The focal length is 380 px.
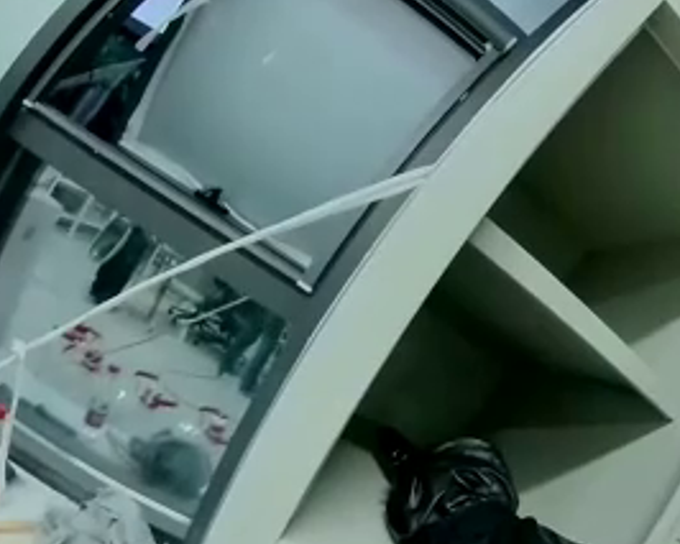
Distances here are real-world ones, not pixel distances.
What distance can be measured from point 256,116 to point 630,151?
38.61 inches

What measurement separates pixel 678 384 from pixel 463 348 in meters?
0.346

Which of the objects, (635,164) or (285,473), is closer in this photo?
(285,473)

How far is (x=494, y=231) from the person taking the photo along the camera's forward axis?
0.764ft

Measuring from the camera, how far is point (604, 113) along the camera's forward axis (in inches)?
12.72

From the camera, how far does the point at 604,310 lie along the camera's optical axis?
1.384 ft

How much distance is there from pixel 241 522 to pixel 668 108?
42.1 cm

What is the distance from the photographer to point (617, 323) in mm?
383

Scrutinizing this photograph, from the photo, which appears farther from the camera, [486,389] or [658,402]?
[486,389]

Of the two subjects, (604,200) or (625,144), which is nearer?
(625,144)

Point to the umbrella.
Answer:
(458, 509)

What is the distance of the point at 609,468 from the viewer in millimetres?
258

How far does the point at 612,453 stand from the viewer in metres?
0.267

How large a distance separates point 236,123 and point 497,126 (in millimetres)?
1068

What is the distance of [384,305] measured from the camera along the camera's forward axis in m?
0.171

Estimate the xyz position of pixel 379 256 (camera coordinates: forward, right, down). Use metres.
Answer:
(0.174, 0.017, -0.007)

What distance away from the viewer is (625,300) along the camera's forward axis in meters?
0.395

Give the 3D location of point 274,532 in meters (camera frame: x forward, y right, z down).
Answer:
(0.159, -0.038, 0.114)
